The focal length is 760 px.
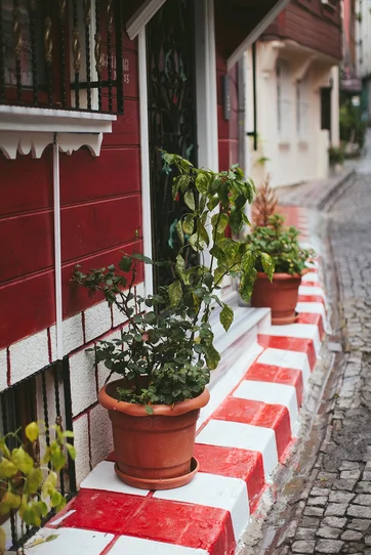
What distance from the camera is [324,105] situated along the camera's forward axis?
73.1 ft

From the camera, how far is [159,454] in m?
3.62

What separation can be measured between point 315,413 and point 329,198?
1158 centimetres

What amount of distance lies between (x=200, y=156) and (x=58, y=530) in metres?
3.18

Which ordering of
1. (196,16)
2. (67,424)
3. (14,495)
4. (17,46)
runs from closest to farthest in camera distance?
(14,495) → (17,46) → (67,424) → (196,16)

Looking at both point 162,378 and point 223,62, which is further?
point 223,62

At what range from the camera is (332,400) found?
18.1 ft

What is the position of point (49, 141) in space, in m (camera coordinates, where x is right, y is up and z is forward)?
(-0.59, 0.59, 3.30)

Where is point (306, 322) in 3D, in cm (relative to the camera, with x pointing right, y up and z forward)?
(107, -39, 669)

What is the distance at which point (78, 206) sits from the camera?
367 cm

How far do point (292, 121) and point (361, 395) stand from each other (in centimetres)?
1448

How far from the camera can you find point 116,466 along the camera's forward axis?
3817 mm

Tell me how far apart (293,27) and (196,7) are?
1130cm

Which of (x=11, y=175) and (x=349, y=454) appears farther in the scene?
(x=349, y=454)

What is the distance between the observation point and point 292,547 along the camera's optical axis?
3554 mm

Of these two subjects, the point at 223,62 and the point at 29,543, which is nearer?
the point at 29,543

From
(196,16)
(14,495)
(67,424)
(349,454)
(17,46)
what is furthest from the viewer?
(196,16)

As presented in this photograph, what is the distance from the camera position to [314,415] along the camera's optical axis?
17.3ft

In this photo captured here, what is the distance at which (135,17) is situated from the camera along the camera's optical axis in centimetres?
400

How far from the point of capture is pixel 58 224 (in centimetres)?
345

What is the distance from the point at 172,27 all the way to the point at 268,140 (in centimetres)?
1168

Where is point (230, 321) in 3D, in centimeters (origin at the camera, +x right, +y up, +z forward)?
(22, -22, 377)

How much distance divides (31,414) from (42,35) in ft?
5.83
